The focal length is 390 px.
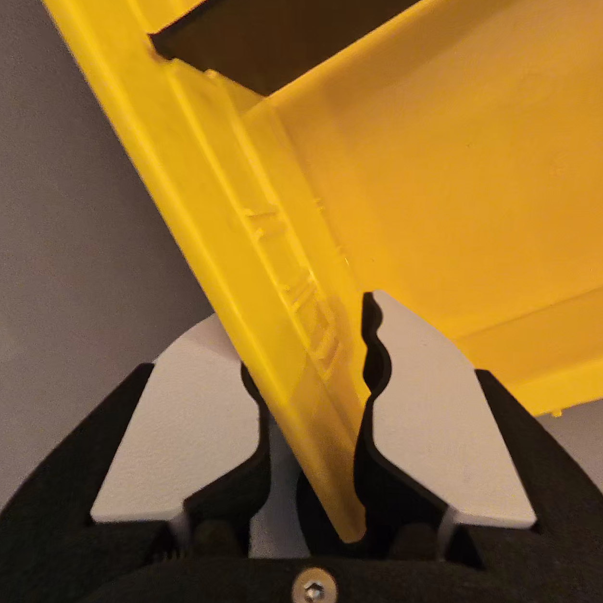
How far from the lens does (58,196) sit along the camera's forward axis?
8.27 inches

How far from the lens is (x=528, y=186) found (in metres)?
0.158

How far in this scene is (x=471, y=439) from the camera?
7.2 cm

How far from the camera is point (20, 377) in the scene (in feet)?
0.824

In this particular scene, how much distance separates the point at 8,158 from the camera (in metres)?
0.211

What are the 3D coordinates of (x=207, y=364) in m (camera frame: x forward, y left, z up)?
(0.093, 0.022, -0.016)

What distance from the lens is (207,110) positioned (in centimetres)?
11.7

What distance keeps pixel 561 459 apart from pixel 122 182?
208 mm

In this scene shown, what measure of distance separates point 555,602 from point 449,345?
5.8 cm

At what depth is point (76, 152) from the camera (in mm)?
201

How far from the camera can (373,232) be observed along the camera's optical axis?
17.7cm

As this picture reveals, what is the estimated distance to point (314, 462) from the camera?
0.099 meters

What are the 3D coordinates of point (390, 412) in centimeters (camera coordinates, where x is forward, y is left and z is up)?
(7.9, -1.9, -2.4)

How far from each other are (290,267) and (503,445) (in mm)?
80

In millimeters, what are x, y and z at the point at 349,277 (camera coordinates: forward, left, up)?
(178, -23, 10)
